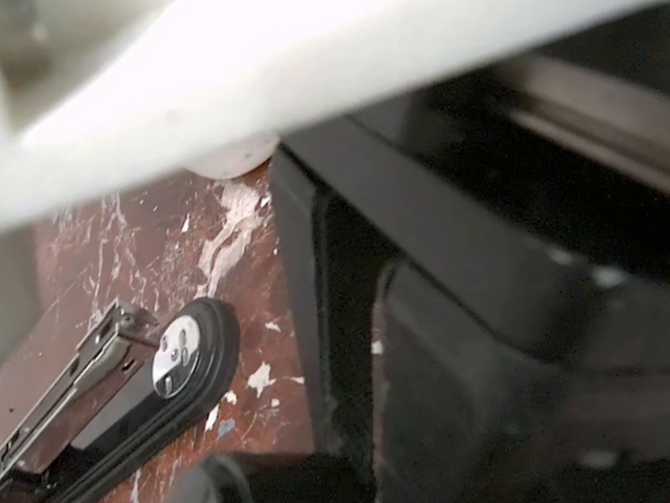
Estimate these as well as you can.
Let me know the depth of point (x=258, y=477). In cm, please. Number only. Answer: 9.3
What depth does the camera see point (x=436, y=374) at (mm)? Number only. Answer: 64
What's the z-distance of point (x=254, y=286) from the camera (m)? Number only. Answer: 0.213
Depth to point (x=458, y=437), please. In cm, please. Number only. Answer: 6.4
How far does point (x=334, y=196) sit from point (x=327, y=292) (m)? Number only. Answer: 0.014
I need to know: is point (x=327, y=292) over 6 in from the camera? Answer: no
